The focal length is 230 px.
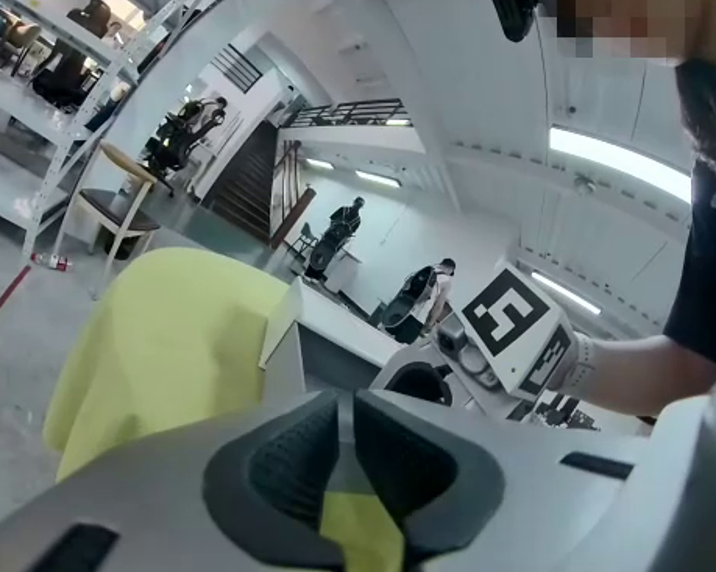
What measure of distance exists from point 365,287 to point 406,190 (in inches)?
75.81

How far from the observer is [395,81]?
1824 millimetres

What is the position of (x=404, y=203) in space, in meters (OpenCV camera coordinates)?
(0.847, -1.474, 4.036)

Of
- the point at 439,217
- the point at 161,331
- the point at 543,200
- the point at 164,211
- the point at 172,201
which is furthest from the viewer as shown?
the point at 439,217

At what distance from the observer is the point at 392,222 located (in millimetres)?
4056

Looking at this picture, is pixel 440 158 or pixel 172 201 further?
pixel 440 158

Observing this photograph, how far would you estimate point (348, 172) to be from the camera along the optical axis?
4739 mm

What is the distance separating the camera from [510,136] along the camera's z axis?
73.98 inches

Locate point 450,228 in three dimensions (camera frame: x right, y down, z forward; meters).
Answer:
(1.459, -0.902, 3.544)

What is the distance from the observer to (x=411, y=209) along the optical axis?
12.933 ft

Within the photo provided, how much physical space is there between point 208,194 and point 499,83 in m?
3.571

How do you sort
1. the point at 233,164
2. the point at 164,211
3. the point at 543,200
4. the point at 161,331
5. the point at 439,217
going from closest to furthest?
the point at 161,331 < the point at 164,211 < the point at 543,200 < the point at 233,164 < the point at 439,217

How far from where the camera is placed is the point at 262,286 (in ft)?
1.572

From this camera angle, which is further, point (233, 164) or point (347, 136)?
point (347, 136)

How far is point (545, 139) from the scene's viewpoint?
162.7 centimetres

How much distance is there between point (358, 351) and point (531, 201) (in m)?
3.311

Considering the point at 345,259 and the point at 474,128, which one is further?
the point at 345,259

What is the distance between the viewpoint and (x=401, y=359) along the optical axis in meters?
0.235

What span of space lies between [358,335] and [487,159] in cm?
280.4

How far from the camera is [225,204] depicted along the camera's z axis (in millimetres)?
3208

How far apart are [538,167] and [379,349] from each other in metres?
2.716

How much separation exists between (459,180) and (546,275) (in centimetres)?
194.7

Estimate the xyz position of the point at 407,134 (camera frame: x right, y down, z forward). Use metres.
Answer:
(0.726, -2.120, 2.930)
